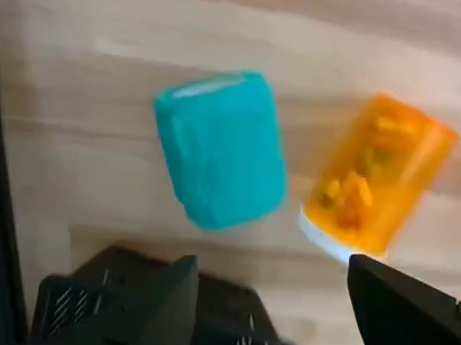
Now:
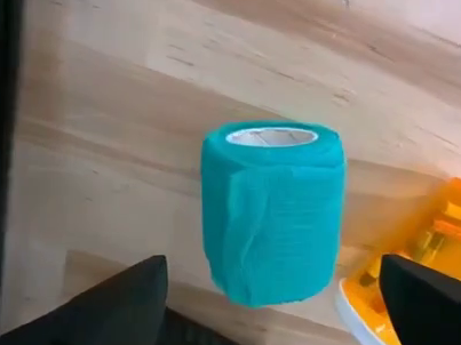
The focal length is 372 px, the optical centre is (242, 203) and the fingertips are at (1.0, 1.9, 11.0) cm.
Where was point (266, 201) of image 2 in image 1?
[205, 134]
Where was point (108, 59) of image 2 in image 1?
[65, 54]
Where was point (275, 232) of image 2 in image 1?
[222, 161]
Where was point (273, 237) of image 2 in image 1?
[222, 165]
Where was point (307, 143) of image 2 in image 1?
[236, 85]
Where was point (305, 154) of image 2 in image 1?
[233, 91]
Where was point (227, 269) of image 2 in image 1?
[192, 201]
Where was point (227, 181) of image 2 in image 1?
[172, 126]
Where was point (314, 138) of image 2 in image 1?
[242, 81]
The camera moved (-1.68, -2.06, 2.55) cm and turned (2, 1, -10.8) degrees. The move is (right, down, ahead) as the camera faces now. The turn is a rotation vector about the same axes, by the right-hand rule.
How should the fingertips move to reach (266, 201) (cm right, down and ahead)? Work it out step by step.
Same point in image 1: (205, 134)
Lens distortion: small
Corrected for the turn = (205, 134) rotated by (-2, -1, 10.8) degrees = (211, 141)
Disparity in y = 141 − 201 = -60 px
Pixels from centre = 141 − 203 = -62 px
Depth = (focal length × move down − pixels from centre × move ahead) / disparity = (372 × (-2.06) − (-62) × 2.55) / (-60) = (-766.32 − (-158.1)) / (-60) = -608.22 / (-60) = 10.1 cm
Right of the camera = (x − centre x) × depth / focal length = (266 − 242) × 10.1 / 372 = 0.7 cm
Down from the camera = (y − centre y) × depth / focal length = (201 − 203) × 10.1 / 372 = -0.1 cm
Offset = (right, down, depth) − fingertips = (0.7, -0.1, 10.1) − (1.0, 1.9, 11.0) = (-0.3, -2.0, -0.9) cm
Is that point where the fingertips would close? no
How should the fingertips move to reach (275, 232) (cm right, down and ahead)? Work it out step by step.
Same point in image 1: (222, 161)
Lens distortion: small
Corrected for the turn = (222, 161) rotated by (-2, -1, 10.8) degrees = (223, 170)
Disparity in y = 170 − 232 = -62 px
Pixels from centre = 170 − 203 = -33 px
Depth = (focal length × move down − pixels from centre × move ahead) / disparity = (372 × (-2.06) − (-33) × 2.55) / (-62) = (-766.32 − (-84.15)) / (-62) = -682.17 / (-62) = 11.0 cm
Right of the camera = (x − centre x) × depth / focal length = (275 − 242) × 11.0 / 372 = 1.0 cm
Down from the camera = (y − centre y) × depth / focal length = (232 − 203) × 11.0 / 372 = 0.9 cm
Offset = (right, down, depth) − fingertips = (1.0, 0.9, 11.0) − (1.0, 1.9, 11.0) = (0.0, -1.0, 0.0) cm
Is that point where the fingertips would close? yes
